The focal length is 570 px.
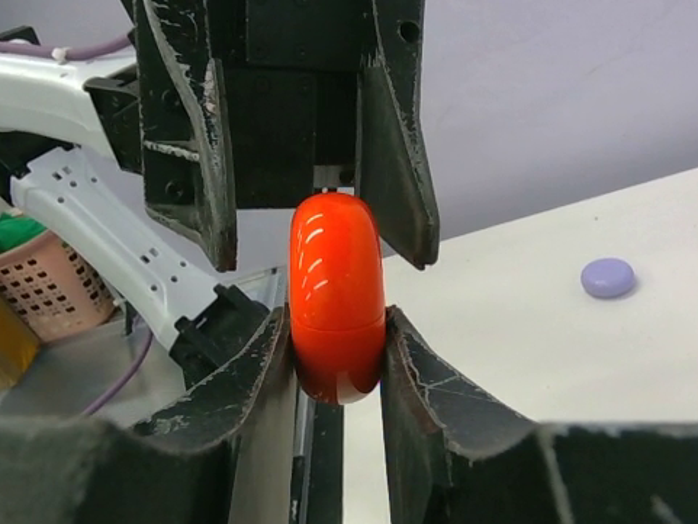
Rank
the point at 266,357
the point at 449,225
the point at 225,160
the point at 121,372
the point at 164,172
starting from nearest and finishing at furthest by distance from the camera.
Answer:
the point at 266,357
the point at 225,160
the point at 164,172
the point at 121,372
the point at 449,225

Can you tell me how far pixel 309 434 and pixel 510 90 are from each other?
473mm

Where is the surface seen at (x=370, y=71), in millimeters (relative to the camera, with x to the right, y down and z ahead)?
(7, -61, 182)

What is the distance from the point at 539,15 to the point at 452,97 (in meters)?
0.135

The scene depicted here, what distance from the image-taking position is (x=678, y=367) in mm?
463

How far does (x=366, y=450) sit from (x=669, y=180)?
50.0 centimetres

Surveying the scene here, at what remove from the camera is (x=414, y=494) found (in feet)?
0.263

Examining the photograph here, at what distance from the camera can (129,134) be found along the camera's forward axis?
1.039 feet

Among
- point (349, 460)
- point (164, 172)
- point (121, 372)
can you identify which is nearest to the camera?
point (164, 172)

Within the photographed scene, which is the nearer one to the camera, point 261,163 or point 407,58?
point 407,58

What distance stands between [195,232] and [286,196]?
51 mm

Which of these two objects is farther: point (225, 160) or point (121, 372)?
point (121, 372)

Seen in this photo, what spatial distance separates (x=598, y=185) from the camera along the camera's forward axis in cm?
76.6

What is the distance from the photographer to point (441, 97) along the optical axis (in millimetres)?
706

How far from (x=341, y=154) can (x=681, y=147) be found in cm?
68.8

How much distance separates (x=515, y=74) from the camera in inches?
27.16

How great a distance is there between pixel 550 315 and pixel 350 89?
424 millimetres

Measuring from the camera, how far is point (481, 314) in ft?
1.977

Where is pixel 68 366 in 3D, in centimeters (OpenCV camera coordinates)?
(-39.3, 14.7, 79.2)

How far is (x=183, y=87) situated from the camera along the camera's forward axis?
151 mm

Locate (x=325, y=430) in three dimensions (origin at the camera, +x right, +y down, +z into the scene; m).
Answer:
(-0.022, 0.161, 0.543)

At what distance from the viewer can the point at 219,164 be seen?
0.458 feet
